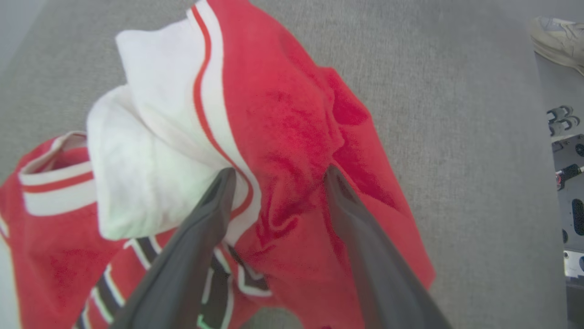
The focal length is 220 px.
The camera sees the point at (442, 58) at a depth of 16.9 cm.
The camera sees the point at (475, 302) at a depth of 12.3 cm.
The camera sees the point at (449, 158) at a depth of 14.6 cm.
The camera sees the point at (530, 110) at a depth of 16.7 cm.
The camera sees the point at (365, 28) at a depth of 17.2 cm.
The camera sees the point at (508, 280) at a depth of 12.9 cm.
